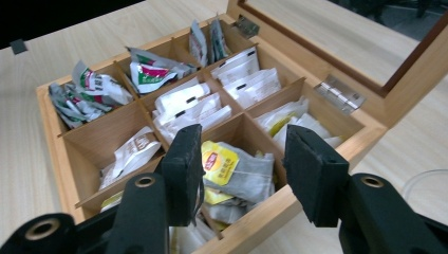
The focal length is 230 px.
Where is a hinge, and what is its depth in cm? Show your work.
Pixel: (346, 98)
Endpoints: (324, 81), (357, 108)
Span in pixels = sqrt((357 - 324)**2 + (108 - 81)**2) = 43 px
Actual span ~ 3.7 cm
Distance from the camera = focal length * actual span / span in pixels = 230 * 3.7 / 43 = 19.8 cm
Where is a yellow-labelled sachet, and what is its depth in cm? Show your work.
Pixel: (220, 158)
Endpoints: (207, 179), (223, 147)
Span in pixels = sqrt((223 - 207)**2 + (179 - 147)**2) = 36 px
Actual span ~ 2.8 cm
Distance from the camera = focal length * actual span / span in pixels = 230 * 2.8 / 36 = 17.9 cm
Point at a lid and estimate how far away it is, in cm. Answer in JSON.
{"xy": [392, 92], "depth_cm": 17.0}
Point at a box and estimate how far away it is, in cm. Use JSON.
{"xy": [358, 107], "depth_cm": 19.1}
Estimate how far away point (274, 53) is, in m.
0.24
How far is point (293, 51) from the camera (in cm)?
22.9
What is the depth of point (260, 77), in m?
0.23
